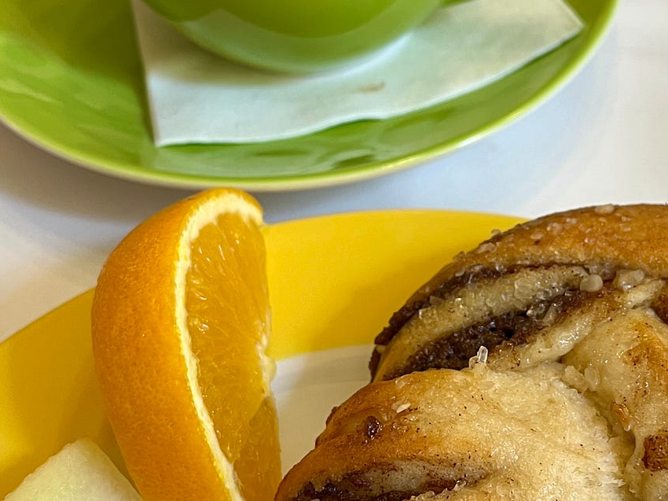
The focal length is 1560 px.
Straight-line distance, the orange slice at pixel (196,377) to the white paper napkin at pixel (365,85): ten centimetres.
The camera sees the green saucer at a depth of thirty-five centimetres.
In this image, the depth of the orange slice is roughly twenty-seven centimetres.
